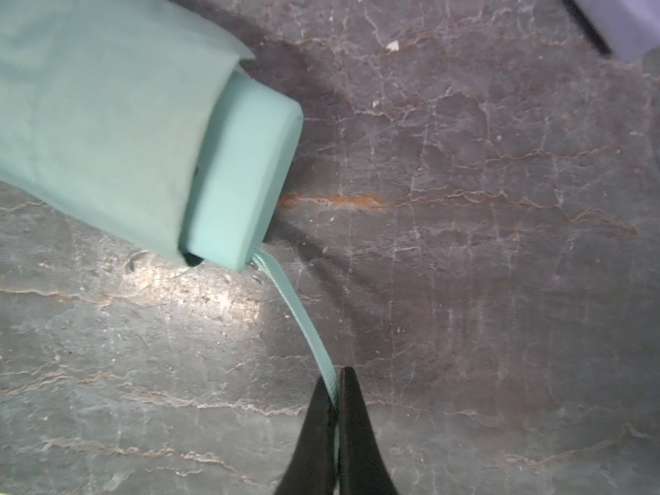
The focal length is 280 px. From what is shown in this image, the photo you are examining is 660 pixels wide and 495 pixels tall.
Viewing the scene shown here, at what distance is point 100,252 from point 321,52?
4.51 inches

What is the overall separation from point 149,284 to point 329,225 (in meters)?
0.08

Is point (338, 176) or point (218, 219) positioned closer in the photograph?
point (218, 219)

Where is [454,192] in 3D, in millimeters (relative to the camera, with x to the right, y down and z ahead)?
(52, -22, 114)

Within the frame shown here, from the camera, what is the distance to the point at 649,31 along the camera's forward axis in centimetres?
8.8

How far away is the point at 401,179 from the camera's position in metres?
0.11

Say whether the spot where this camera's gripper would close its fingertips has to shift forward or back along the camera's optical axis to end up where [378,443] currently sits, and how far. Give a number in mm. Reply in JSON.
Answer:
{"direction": "forward", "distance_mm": 32}

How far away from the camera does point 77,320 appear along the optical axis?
11.6 centimetres

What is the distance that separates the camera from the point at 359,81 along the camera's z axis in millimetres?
107

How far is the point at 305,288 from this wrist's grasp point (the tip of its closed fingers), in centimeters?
4.0

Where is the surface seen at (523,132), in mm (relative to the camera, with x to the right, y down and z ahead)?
(79, -44, 112)

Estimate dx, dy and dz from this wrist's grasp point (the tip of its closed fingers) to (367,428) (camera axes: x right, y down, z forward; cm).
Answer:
(0.8, -0.6, -2.5)

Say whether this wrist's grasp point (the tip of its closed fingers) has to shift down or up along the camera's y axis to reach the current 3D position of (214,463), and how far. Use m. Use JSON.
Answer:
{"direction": "down", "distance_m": 0.042}

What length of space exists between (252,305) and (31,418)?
0.343ft

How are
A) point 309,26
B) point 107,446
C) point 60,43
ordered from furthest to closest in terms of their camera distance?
1. point 107,446
2. point 309,26
3. point 60,43

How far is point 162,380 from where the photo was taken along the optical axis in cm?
12.0

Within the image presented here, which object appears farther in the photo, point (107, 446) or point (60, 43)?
point (107, 446)

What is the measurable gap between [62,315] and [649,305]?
10.00 inches

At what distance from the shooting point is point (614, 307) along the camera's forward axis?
12.4cm

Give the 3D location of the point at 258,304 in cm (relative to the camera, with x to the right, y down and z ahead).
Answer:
(-3.0, 2.2, 11.7)

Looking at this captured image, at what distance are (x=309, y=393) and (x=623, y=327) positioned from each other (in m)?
0.14

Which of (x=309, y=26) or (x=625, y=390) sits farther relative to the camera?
(x=625, y=390)

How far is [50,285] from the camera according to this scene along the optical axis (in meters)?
0.11

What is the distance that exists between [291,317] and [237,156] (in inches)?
2.70

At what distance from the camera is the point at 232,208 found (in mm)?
72

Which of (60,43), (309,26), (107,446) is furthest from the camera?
(107,446)

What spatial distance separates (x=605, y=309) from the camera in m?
0.12
